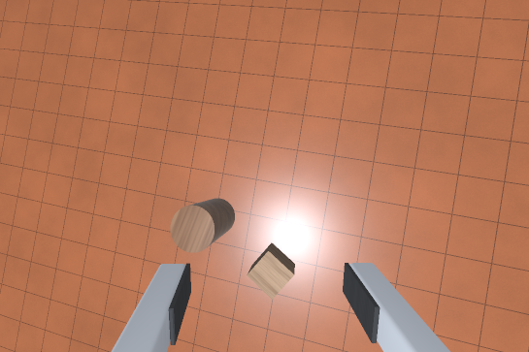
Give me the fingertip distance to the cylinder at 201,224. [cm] 4.9 cm
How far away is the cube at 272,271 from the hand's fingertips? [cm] 4.9 cm
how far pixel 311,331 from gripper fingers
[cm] 9.5 cm
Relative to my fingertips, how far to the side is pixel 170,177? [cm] left 6.9 cm
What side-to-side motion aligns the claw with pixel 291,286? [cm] right 2.3 cm
